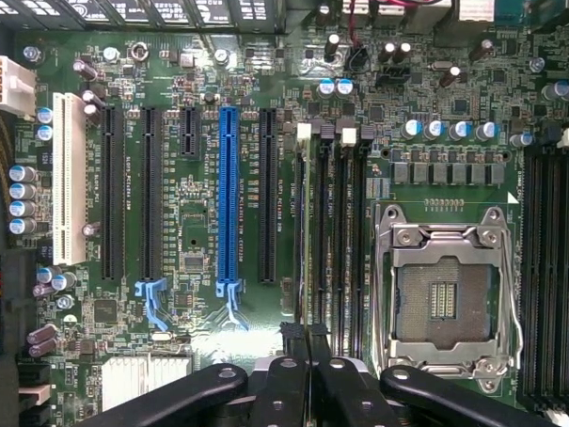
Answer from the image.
Q1. Looking at this photo, what's the depth of pixel column 422, row 419, in inches? Number only.
A1. 3.5

Q2. Depth estimate for the CPU socket located at column 442, row 288, please. (in inches) Number only.
A2. 7.8

Q3. How far is the CPU socket located at column 442, row 288 away from pixel column 355, row 100, in inches? Number only.
A3. 4.4

Q4. Depth estimate for pixel column 180, row 197, please. (in inches) Number only.
A4. 7.9

